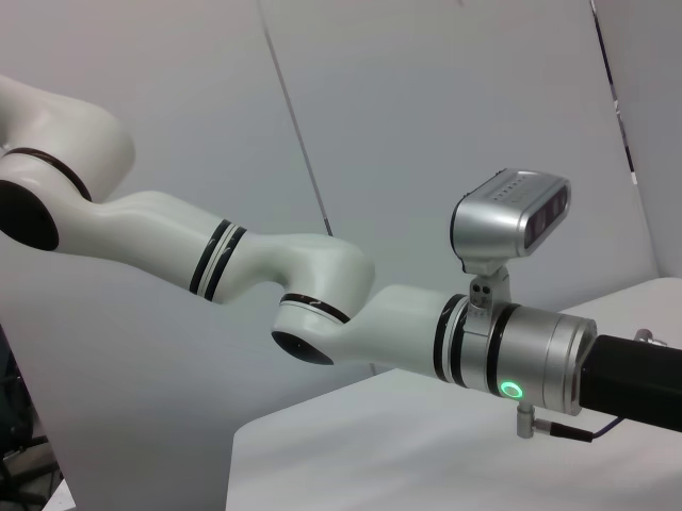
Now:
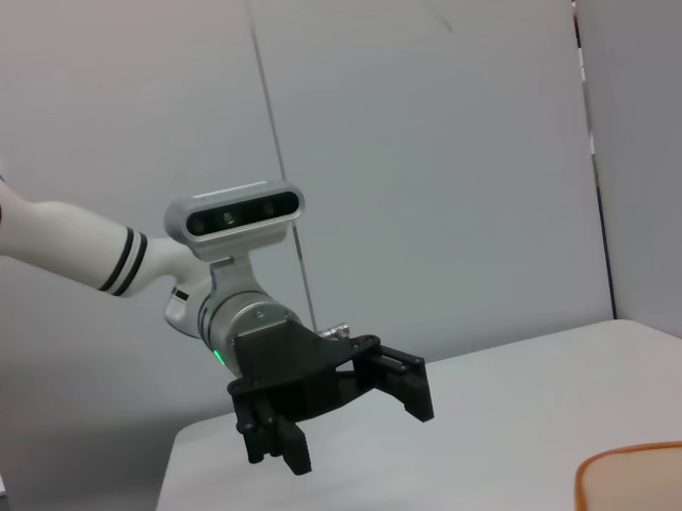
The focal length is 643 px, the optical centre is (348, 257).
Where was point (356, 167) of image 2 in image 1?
[381, 153]
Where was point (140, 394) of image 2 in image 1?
[193, 398]
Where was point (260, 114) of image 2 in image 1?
[281, 111]
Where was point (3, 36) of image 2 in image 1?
[25, 62]
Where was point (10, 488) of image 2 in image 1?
[76, 498]
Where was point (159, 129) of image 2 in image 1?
[184, 137]
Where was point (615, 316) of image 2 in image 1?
[660, 274]
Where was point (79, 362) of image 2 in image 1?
[132, 373]
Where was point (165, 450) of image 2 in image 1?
[224, 451]
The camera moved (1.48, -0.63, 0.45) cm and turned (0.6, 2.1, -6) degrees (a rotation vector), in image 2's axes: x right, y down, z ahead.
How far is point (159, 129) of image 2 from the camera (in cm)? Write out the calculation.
In image 1: (184, 137)
Lens distortion: small
With the camera's turn undone = (184, 137) rotated by (-0.6, -2.1, 6) degrees = (172, 125)
Parallax in x = 172 − 159 = 13 px
Pixels from centre = 172 − 348 = -176 px
Depth = (focal length × move right − pixels from centre × move ahead) / parallax = (643 × 1.48 − (-176) × 0.45) / 13 = (951.64 − (-79.2)) / 13 = 1030.84 / 13 = 79.3 cm
